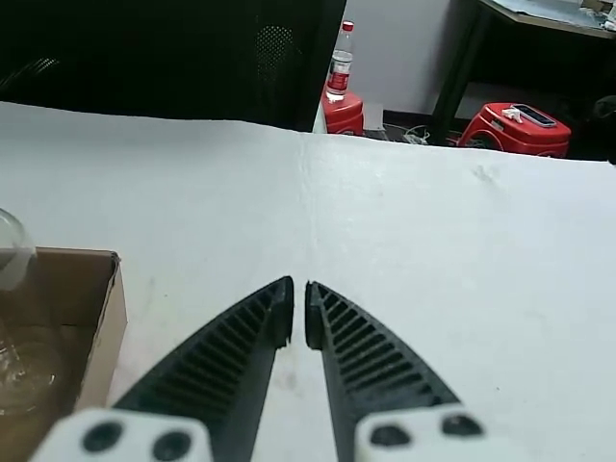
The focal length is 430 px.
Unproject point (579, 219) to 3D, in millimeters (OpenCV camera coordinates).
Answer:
(249, -11, 414)

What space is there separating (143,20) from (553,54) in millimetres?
1956

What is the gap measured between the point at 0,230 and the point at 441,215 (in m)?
0.317

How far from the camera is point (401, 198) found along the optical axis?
0.390 meters

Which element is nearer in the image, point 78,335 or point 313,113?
point 78,335

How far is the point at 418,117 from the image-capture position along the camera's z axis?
2178 millimetres

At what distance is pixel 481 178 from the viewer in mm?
446

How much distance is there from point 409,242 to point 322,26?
0.891ft

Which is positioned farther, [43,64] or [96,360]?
[43,64]

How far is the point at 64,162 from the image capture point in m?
0.347

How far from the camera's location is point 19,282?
161mm

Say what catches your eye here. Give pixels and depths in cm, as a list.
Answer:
- cardboard box [101,337]: 18.2 cm

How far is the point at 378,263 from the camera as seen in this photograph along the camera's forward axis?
1.036 feet

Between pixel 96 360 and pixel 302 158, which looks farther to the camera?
pixel 302 158

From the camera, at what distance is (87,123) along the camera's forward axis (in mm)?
398

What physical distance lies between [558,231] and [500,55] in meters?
1.773

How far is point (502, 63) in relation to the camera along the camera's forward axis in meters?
1.911

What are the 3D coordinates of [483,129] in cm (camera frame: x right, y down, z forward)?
(57.7, -35.6, 151.8)
